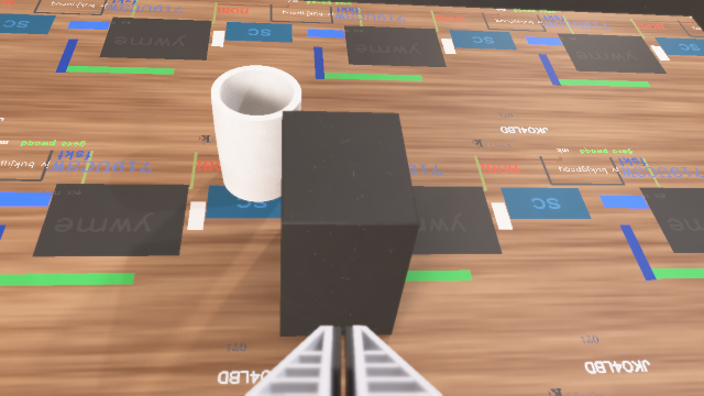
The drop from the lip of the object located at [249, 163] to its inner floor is 0.055 m.
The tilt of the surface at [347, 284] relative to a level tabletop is 90°.
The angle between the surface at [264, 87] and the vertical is 1°.
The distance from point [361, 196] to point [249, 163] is 0.097 m.
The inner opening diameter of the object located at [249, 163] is 0.037 m.
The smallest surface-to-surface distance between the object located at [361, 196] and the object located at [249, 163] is 0.018 m.
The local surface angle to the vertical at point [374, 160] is 90°.
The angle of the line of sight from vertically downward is 43°.
